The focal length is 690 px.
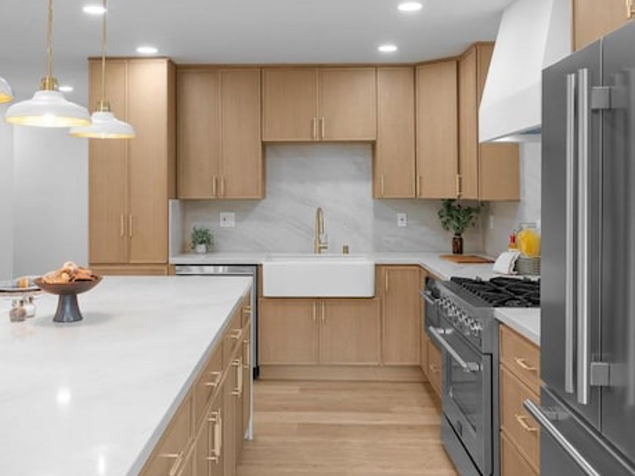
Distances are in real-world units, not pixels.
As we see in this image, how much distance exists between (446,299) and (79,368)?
2.21 m

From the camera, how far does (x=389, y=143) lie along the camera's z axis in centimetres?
524

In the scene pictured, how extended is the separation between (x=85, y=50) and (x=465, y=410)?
3.50 m

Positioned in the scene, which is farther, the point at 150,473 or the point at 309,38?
the point at 309,38

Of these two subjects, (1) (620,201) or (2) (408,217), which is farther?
(2) (408,217)

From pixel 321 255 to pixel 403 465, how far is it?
7.99 feet

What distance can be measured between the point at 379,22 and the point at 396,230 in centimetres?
192

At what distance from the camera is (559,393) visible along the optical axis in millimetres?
1766

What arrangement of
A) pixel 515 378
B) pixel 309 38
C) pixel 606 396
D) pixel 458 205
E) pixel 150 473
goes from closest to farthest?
pixel 150 473
pixel 606 396
pixel 515 378
pixel 309 38
pixel 458 205

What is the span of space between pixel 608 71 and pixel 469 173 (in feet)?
11.2

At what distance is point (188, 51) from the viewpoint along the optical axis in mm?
4815

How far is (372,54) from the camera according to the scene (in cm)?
496

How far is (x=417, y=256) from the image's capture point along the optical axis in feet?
17.5

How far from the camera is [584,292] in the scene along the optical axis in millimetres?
1500

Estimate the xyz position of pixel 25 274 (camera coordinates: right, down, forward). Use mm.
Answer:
(-3168, 397, 7388)

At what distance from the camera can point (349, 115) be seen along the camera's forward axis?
17.2 ft

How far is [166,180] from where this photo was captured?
493 centimetres

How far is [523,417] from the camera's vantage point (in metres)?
2.42

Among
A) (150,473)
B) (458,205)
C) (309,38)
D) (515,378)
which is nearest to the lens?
(150,473)

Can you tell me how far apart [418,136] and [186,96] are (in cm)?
177

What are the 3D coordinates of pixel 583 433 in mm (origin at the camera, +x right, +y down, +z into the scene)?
(607, 448, 1604)

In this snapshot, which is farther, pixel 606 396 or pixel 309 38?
pixel 309 38

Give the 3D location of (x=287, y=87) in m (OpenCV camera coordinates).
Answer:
(-0.23, -1.12, 5.23)
